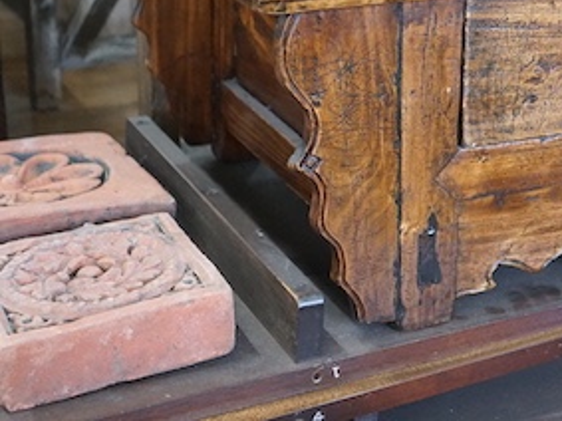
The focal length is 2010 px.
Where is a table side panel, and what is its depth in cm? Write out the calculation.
Pixel: (352, 141)
Endpoints: (336, 10), (372, 316)
Apparent size = sqrt((372 - 336)**2 + (316 - 10)**2) = 308 px
Actual size ~ 21.7 cm
Depth = focal length * actual size / apparent size = 2010 * 21.7 / 308 = 141.6 cm
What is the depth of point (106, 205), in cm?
155.2
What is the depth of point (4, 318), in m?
1.38
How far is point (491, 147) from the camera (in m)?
1.48
